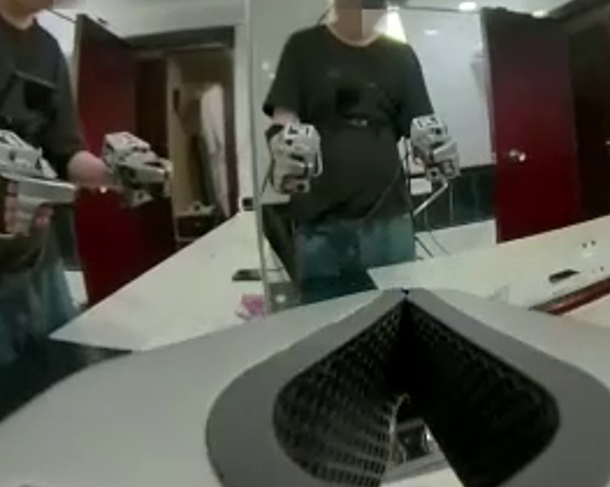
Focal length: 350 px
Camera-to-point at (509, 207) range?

1.70 m.

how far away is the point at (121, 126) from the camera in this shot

2.07 m.

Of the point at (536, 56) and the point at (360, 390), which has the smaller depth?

The point at (360, 390).

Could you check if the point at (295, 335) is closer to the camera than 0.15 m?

Yes.

